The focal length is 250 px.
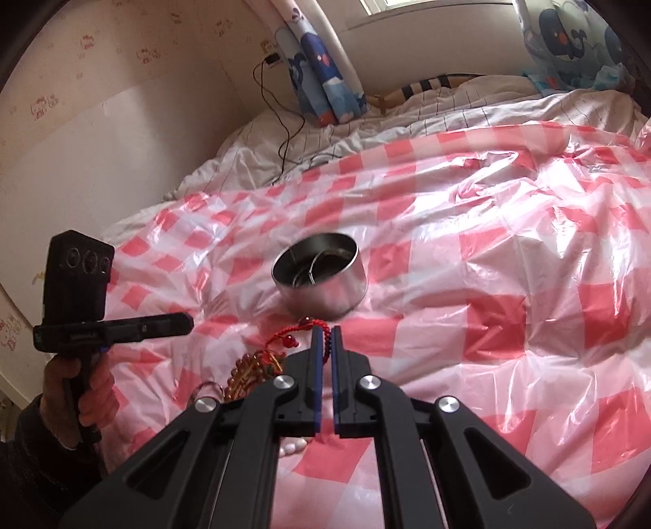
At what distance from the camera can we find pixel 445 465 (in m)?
0.048

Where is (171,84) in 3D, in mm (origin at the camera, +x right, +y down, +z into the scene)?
(-671, -817, 691)

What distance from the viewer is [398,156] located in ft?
1.468

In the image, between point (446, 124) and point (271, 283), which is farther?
point (446, 124)

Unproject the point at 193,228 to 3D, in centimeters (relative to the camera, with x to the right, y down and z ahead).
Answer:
(-32.0, -10.8, 53.5)

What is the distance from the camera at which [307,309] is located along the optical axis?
251 millimetres

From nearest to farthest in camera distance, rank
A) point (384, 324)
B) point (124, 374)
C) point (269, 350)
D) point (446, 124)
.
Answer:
point (384, 324), point (269, 350), point (124, 374), point (446, 124)

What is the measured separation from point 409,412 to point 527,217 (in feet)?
0.844

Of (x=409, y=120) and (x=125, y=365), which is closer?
(x=125, y=365)

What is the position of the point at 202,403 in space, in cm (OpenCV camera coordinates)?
(-3.9, 4.0, 6.3)

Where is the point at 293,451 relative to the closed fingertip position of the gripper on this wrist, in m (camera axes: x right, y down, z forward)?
(-0.027, 0.103, 0.030)

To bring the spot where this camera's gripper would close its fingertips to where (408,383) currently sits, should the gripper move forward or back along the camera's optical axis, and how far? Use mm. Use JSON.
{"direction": "forward", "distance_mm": 35}

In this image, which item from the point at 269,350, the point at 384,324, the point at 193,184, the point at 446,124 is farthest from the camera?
the point at 193,184

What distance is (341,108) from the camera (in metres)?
0.730

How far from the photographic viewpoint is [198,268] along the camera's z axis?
0.450m

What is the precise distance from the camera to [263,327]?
0.278 meters

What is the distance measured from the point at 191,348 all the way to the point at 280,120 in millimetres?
816

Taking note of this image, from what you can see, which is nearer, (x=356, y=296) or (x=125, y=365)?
(x=356, y=296)

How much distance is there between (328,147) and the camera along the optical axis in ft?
2.430

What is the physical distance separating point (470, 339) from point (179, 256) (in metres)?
0.522

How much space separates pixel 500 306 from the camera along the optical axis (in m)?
0.163

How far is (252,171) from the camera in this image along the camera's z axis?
0.749 m

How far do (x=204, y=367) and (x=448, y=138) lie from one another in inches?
21.44

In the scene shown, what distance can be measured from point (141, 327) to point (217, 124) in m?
1.103

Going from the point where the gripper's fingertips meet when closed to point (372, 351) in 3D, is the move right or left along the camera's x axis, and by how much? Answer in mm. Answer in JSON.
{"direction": "right", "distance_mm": 35}

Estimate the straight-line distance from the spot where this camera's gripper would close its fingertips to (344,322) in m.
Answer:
0.105

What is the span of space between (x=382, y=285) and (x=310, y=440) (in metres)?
0.168
